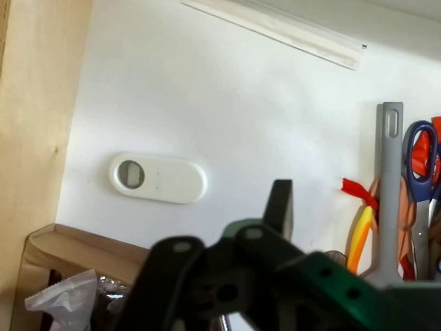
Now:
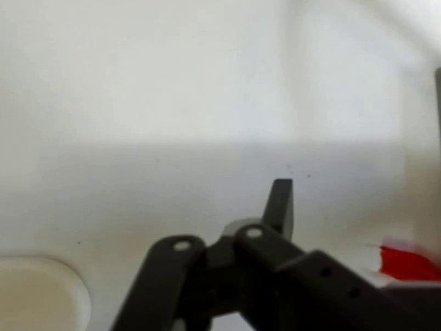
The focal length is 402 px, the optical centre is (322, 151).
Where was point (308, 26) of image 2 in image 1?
[326, 77]
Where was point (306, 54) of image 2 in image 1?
[324, 89]
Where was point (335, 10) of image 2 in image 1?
[339, 73]
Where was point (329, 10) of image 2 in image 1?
[336, 72]
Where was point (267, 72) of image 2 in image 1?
[305, 94]
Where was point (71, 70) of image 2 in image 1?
[221, 79]
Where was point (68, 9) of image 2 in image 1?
[225, 53]
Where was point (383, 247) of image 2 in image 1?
[343, 179]
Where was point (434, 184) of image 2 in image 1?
[370, 154]
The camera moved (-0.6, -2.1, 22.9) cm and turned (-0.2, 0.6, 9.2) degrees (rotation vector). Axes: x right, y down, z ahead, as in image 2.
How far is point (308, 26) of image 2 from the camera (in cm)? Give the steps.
Same point in image 1: (326, 77)
Lens distortion: small
Corrected for the turn = (326, 77) rotated by (0.2, -0.6, -9.2) degrees = (310, 76)
Shift in y = 76 - 26 = 50 px
Pixels from centre = 76 - 151 = -75 px
Depth = (focal length * move down - pixels from centre * move ahead) / shift = (402 * (-2.1) - (-75) * 22.9) / 50 = (-844.2 - (-1717.5)) / 50 = 873.3 / 50 = 17.5 cm
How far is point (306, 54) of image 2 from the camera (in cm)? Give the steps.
Same point in image 1: (324, 89)
Lens distortion: small
Corrected for the turn = (324, 89) rotated by (0.2, -0.6, -9.2) degrees = (310, 88)
Shift in y = 88 - 54 = 34 px
Pixels from centre = 88 - 151 = -63 px
Depth = (focal length * move down - pixels from centre * move ahead) / shift = (402 * (-2.1) - (-63) * 22.9) / 34 = (-844.2 - (-1442.7)) / 34 = 598.5 / 34 = 17.6 cm
